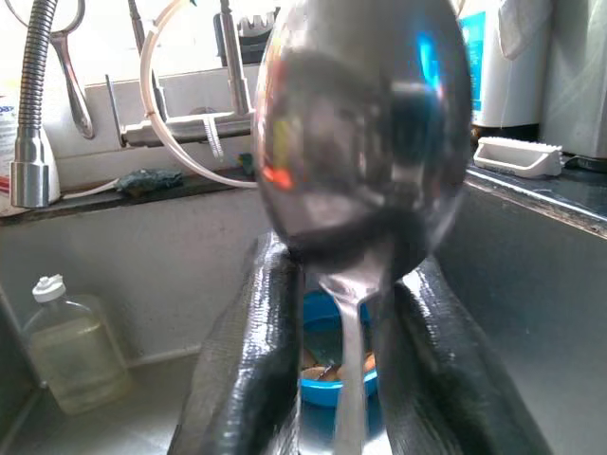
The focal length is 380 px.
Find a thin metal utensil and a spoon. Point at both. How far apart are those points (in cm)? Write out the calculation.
Thin metal utensil: at (81, 116), depth: about 45.0 cm
Spoon: at (361, 127), depth: about 6.6 cm
Gap in the image plane: about 30.1 cm
Depth gap = 45.0 - 6.6 = 38.4 cm
Straight-line distance = sqrt(gap in the image plane^2 + depth gap^2) = sqrt(30.1^2 + 38.4^2) = 48.8 cm
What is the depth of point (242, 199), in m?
0.467
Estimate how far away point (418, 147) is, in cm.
6.6
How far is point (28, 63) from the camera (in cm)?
27.1
